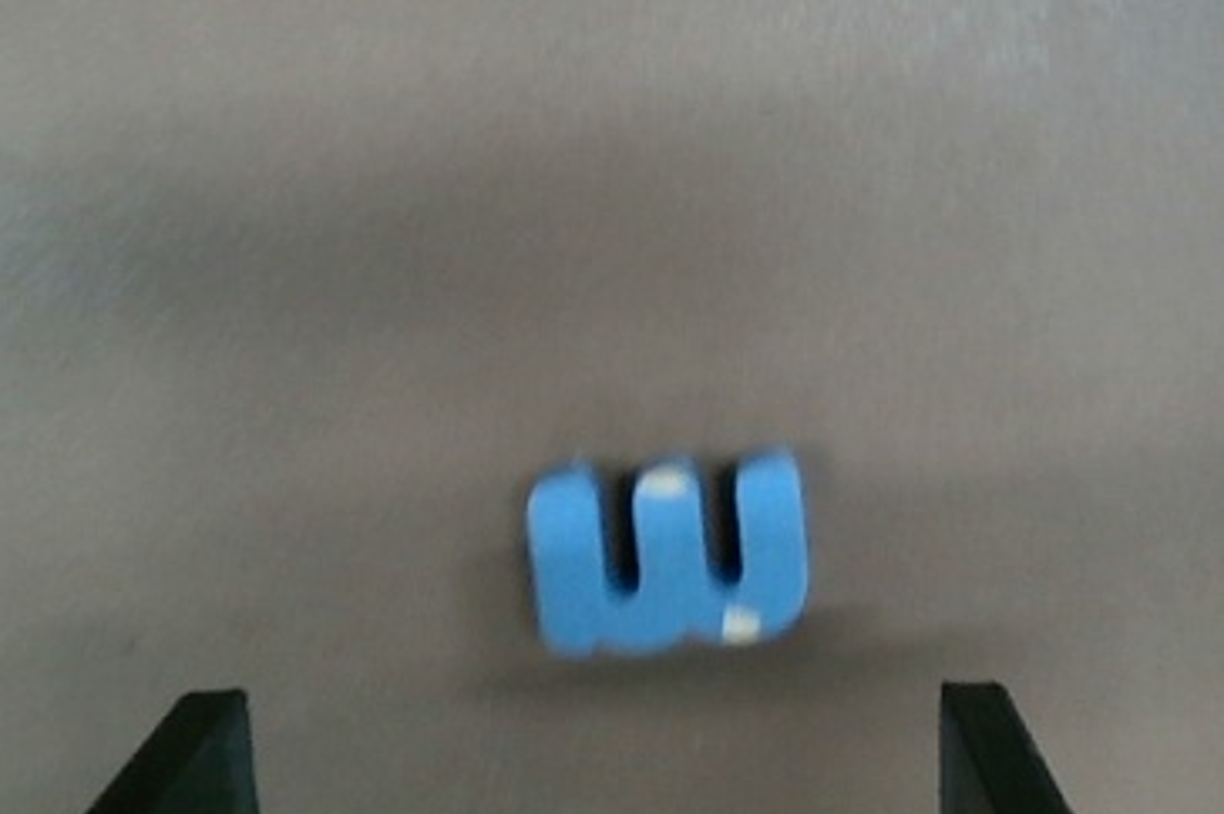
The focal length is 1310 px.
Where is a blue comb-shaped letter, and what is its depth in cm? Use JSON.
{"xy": [677, 597], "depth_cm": 17.9}
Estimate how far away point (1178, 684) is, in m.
0.184
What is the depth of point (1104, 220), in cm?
17.7
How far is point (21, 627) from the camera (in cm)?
18.8
